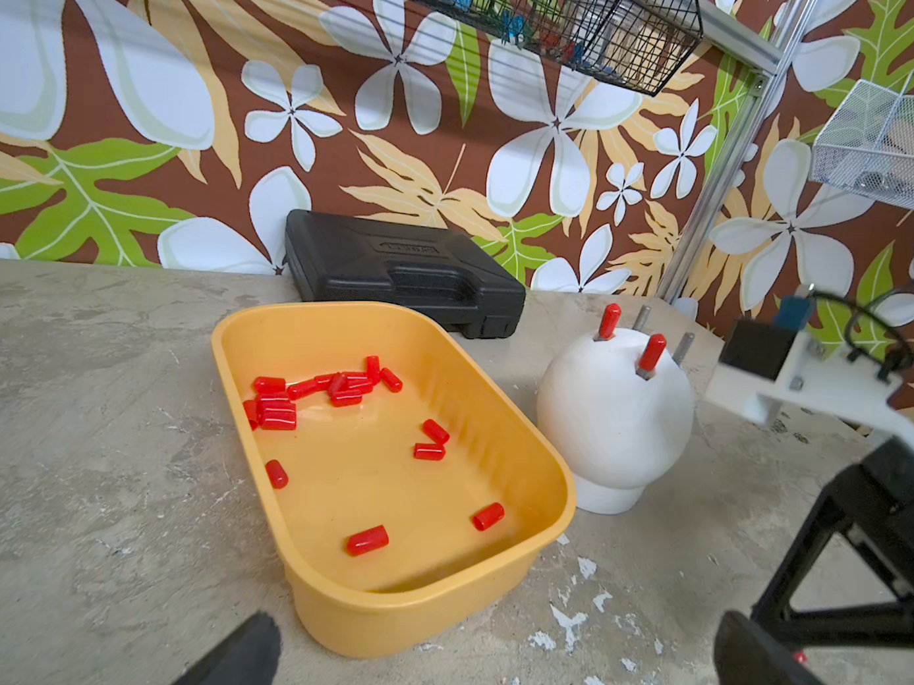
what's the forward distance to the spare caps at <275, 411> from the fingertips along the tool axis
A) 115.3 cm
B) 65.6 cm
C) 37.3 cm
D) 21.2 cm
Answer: D
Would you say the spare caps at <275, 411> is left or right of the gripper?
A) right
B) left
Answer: B
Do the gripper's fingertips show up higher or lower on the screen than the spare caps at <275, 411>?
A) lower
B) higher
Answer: A
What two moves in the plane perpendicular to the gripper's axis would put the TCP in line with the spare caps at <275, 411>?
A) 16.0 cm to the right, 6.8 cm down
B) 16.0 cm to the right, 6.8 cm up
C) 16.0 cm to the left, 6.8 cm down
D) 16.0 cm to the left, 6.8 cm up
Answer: C
